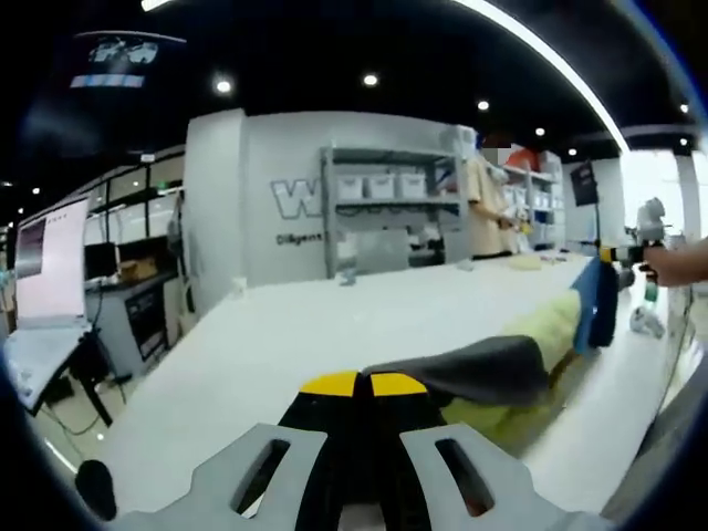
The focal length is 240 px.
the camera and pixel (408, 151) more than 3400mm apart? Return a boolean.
false
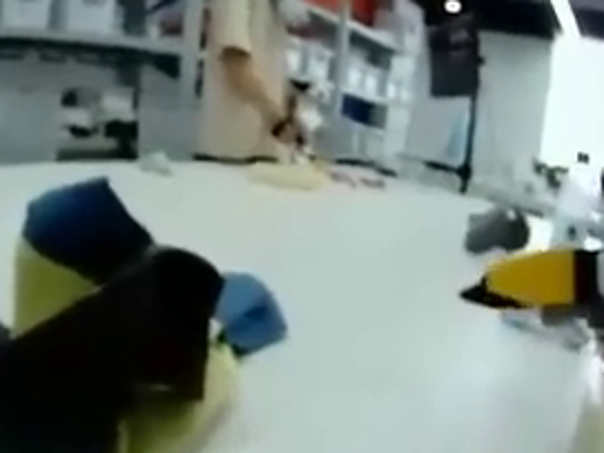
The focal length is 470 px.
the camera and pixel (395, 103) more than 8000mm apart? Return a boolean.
false
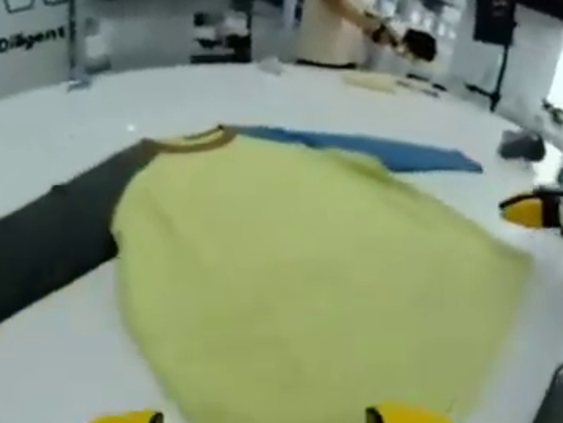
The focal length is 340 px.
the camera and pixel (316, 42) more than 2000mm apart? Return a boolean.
false
